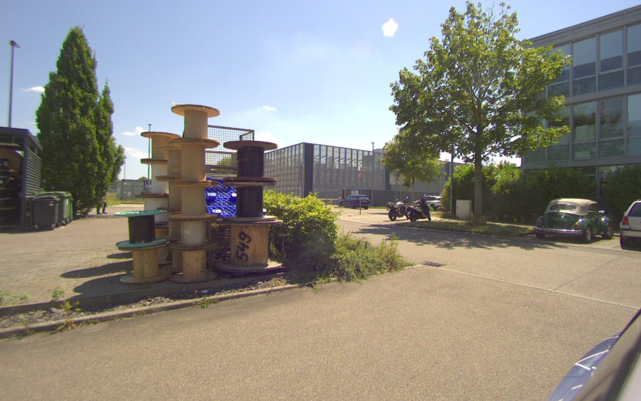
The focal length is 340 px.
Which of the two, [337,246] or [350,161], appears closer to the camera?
[337,246]

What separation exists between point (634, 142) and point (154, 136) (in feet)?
75.4

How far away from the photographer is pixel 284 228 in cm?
753

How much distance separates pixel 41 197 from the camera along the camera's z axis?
39.2 ft

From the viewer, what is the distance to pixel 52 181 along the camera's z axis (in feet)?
51.4

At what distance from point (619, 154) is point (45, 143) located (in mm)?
28995

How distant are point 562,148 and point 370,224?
43.8 ft

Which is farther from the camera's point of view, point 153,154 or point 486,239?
point 486,239

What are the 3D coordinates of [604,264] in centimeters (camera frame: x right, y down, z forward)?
(656, 141, 801)

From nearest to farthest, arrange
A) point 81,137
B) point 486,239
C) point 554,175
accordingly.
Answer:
point 486,239 → point 81,137 → point 554,175

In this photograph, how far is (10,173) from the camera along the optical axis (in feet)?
41.7

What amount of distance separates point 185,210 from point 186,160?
808 mm

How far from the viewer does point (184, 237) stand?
18.6 ft

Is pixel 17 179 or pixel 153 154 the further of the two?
pixel 17 179

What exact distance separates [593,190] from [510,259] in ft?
40.1

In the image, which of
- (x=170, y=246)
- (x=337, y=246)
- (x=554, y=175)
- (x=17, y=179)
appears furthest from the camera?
(x=554, y=175)

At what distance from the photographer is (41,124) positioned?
52.0 feet

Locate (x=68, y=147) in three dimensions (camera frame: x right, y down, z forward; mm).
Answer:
(-12379, -2510, 16401)

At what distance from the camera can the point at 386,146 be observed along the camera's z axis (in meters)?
28.0

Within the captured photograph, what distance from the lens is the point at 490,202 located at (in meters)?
19.9

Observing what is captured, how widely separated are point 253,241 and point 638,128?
22.0 meters

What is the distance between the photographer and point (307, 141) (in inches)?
2002

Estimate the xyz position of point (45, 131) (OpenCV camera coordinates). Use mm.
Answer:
(-13245, -3181, 16047)
